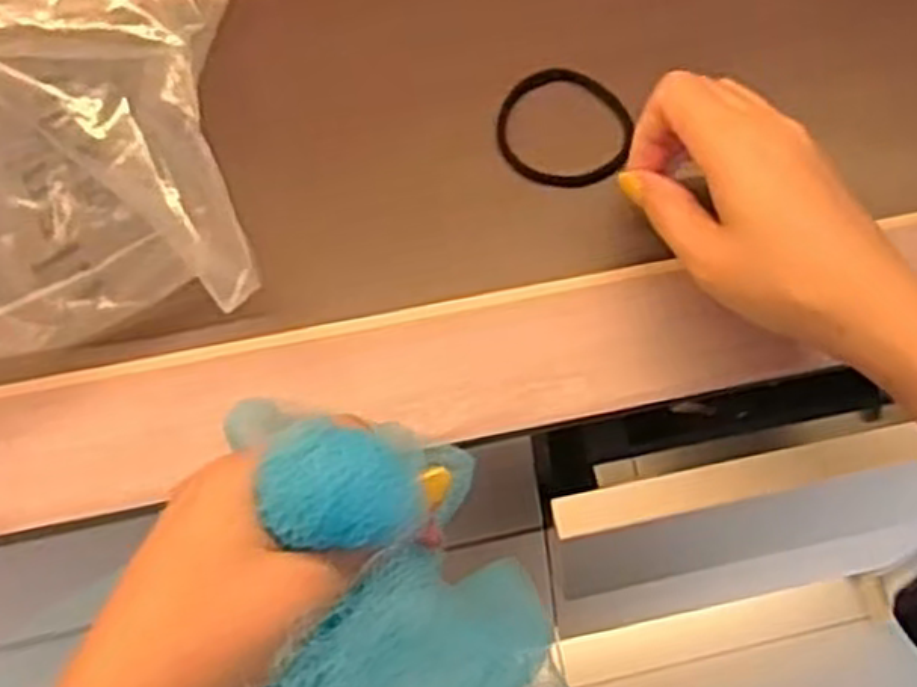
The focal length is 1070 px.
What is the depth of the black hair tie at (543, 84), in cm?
48.3
